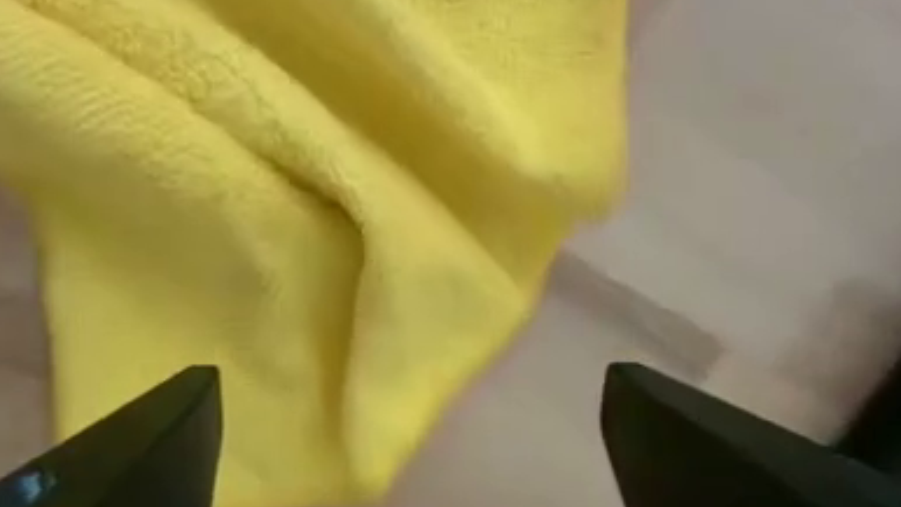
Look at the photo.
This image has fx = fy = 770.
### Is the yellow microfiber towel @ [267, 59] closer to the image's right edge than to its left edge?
No

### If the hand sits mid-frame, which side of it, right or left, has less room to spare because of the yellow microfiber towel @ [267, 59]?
Left

